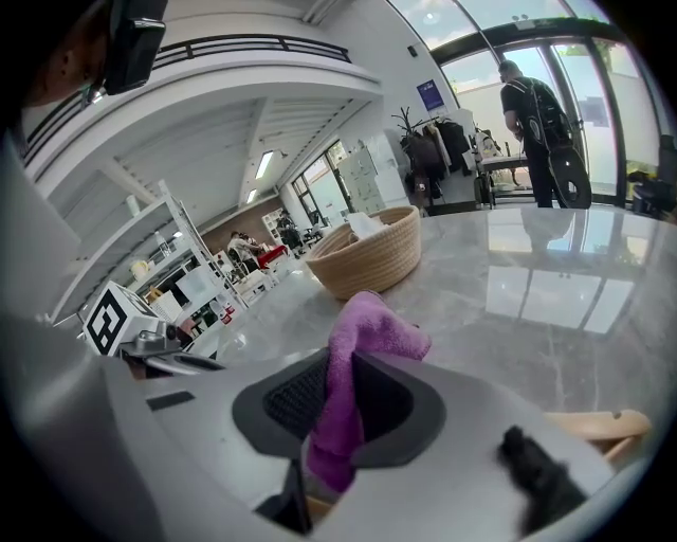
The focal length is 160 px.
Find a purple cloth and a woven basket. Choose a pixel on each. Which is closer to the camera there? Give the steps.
Purple cloth: at (367, 326), depth ~ 10.7 cm
Woven basket: at (374, 263), depth ~ 22.4 cm
Comparison: 10.7 < 22.4
Answer: purple cloth
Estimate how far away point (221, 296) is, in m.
1.18
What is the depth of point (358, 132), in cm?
269.0
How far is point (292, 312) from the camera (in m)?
0.32
